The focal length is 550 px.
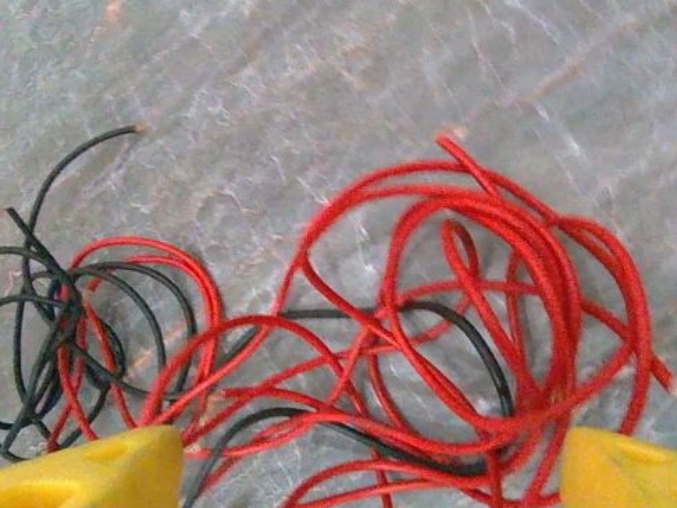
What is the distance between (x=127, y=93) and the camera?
0.268 metres

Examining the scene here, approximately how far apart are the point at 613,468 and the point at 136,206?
0.232 metres

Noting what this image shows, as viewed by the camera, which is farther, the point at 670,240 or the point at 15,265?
the point at 15,265

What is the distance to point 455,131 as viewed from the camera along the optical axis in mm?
183

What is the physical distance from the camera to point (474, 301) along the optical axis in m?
0.147

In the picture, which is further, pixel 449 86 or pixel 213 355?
pixel 213 355

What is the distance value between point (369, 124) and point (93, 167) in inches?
6.00

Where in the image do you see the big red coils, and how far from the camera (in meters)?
(563, 302), 0.136 meters

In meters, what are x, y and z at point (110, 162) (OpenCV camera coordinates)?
(-0.110, -0.045, 0.269)

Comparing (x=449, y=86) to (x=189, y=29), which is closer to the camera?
(x=449, y=86)

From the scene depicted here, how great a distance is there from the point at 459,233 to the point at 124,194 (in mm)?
167

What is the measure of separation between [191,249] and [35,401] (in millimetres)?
99

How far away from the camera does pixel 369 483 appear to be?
187 millimetres

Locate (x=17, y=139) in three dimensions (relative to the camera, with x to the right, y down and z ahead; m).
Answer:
(-0.178, -0.064, 0.310)

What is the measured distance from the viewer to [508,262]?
169 mm

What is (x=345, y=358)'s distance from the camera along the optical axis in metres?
0.190

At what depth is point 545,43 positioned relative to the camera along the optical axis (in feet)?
0.556

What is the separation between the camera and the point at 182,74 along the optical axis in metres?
0.250
